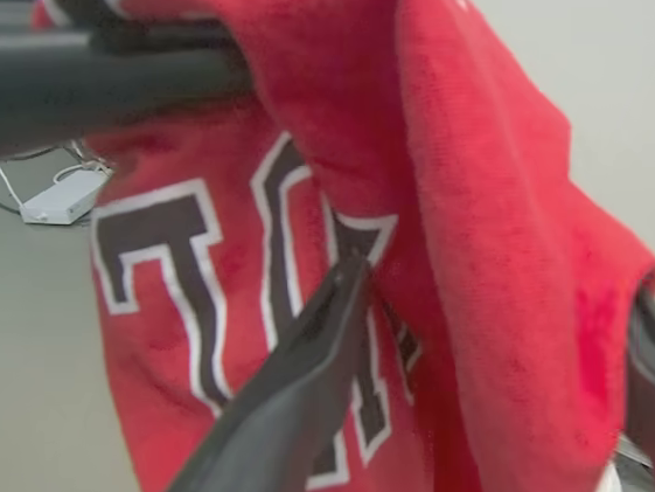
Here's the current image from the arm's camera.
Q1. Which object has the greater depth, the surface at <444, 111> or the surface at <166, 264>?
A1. The more distant is the surface at <166, 264>.

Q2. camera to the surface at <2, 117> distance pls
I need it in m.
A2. Close to 0.080 meters.

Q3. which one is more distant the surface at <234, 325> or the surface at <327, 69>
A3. The surface at <234, 325> is further.

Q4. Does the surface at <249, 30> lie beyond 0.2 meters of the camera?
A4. No.

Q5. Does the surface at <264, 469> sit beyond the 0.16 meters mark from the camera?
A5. No.

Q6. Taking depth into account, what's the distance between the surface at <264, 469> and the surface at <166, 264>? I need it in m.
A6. That's roughly 0.046 meters.

